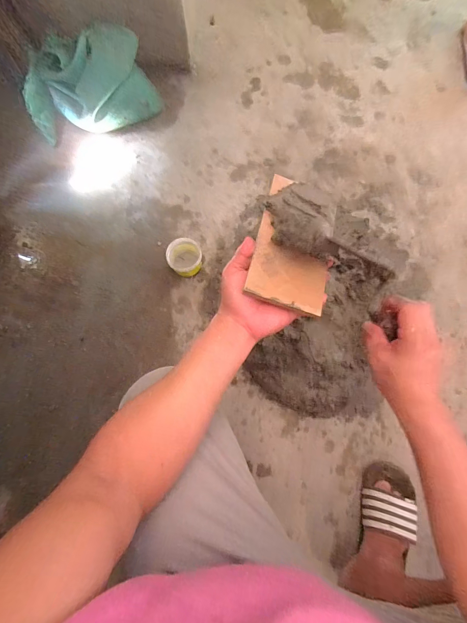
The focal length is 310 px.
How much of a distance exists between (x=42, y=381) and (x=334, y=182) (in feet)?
2.921

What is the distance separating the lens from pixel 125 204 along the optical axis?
0.815m

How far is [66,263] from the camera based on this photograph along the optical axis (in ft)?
2.622

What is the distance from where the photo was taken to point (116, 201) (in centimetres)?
82.1

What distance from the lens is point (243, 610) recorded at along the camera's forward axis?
244 mm

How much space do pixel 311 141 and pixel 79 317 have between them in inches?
30.30

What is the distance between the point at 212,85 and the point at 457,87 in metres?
0.709

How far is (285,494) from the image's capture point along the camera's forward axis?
0.668 m

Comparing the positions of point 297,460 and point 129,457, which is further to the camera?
point 297,460

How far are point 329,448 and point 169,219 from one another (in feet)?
2.190

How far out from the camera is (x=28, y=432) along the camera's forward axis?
71.8 cm

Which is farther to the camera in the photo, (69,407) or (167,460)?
(69,407)

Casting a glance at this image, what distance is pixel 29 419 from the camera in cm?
72.5

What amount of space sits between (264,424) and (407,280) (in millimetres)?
493

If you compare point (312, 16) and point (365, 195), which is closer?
point (365, 195)

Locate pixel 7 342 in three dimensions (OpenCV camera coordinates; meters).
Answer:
(-0.557, 0.077, 0.769)

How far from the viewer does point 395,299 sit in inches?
15.03

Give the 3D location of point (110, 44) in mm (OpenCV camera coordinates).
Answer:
(-279, -608, 710)

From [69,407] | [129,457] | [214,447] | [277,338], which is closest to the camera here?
[129,457]

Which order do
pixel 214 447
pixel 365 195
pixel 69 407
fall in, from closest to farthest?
1. pixel 214 447
2. pixel 69 407
3. pixel 365 195

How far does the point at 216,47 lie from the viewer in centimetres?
88.2

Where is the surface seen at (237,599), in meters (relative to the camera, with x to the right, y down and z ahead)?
(0.003, 0.233, 0.252)

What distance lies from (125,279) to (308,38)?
914 mm
